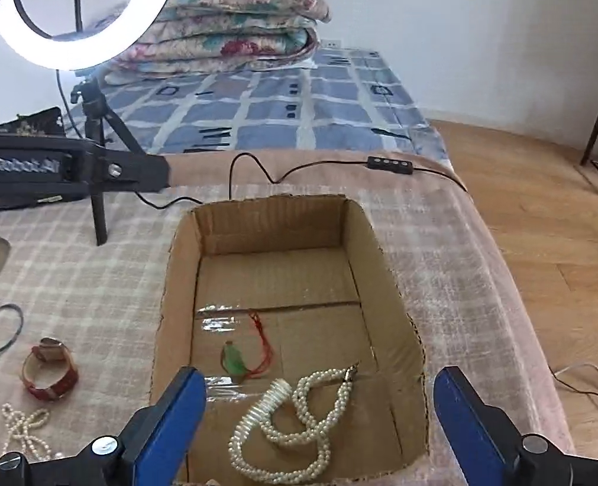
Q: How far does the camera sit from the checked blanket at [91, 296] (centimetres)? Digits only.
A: 34.0
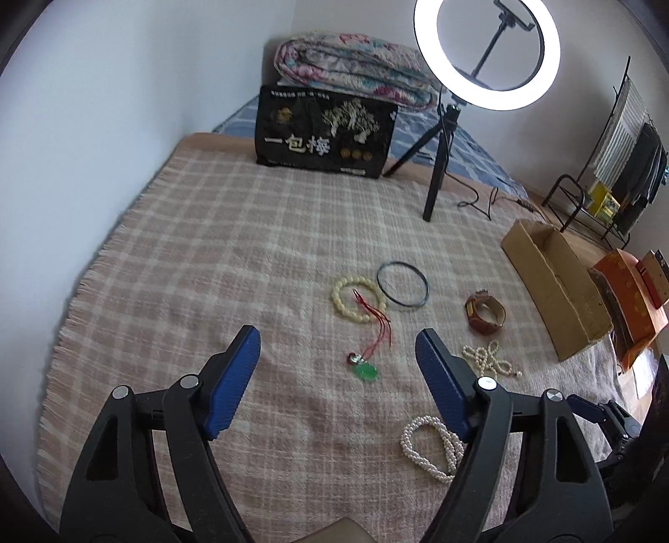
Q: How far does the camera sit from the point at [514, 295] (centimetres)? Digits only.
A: 32.7
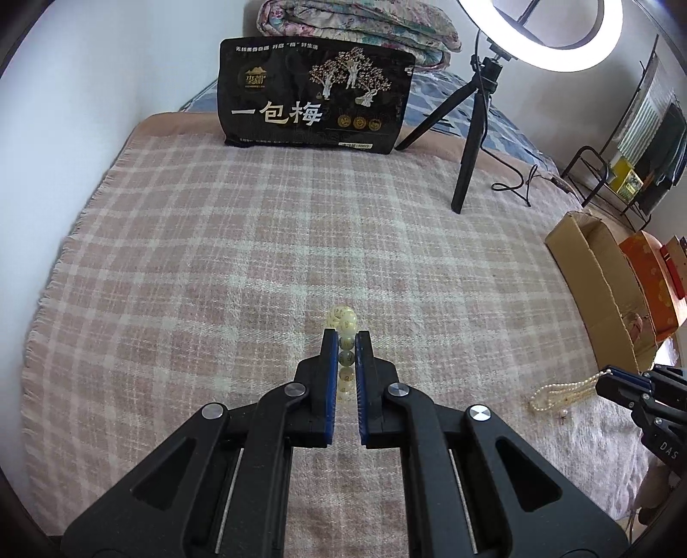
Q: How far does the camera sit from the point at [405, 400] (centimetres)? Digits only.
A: 7.2
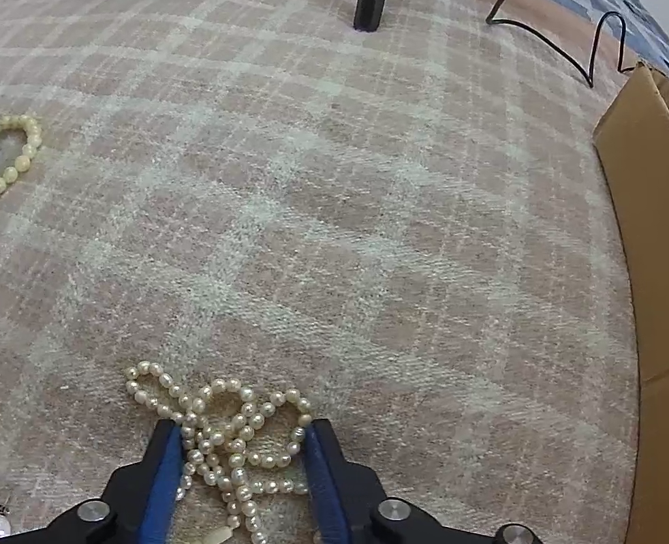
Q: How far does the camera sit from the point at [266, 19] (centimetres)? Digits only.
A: 21.9
